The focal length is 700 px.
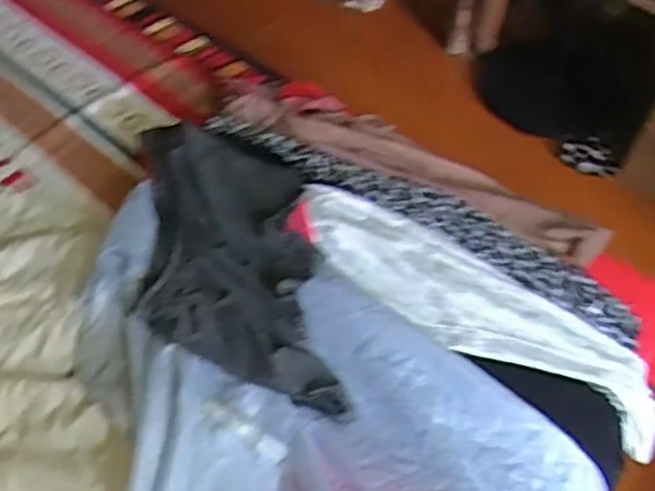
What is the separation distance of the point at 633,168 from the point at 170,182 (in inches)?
50.11

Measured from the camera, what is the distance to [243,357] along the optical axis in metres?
0.877

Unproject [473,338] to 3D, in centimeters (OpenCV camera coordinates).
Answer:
(18.7, 12.0, 89.9)

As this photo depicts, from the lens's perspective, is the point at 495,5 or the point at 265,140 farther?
the point at 495,5

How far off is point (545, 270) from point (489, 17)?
1.298 meters

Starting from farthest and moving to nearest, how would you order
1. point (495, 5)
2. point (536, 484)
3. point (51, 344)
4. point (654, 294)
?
1. point (495, 5)
2. point (654, 294)
3. point (51, 344)
4. point (536, 484)

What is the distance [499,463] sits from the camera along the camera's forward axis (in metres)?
0.833

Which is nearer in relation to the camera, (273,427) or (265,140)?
(273,427)

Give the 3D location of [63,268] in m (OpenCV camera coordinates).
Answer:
(-0.375, 0.033, 0.992)

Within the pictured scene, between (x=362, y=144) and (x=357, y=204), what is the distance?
0.192 metres

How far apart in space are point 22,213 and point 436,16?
1.515 m

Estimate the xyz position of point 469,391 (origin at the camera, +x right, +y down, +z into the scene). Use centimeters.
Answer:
(17.7, 18.1, 87.1)

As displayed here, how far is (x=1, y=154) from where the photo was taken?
1198 millimetres

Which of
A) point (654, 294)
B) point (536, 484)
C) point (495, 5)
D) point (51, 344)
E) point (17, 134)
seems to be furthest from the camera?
point (495, 5)

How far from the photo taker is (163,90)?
1.284m

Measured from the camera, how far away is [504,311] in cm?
93.6

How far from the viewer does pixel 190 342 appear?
2.895ft

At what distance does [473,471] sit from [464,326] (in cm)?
19.2

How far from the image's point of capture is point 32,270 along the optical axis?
3.216 feet

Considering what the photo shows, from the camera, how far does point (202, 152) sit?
1.051 metres

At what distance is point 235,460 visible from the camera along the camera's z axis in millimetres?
823

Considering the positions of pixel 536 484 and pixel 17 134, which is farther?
pixel 17 134

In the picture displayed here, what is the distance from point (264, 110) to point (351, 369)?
507mm
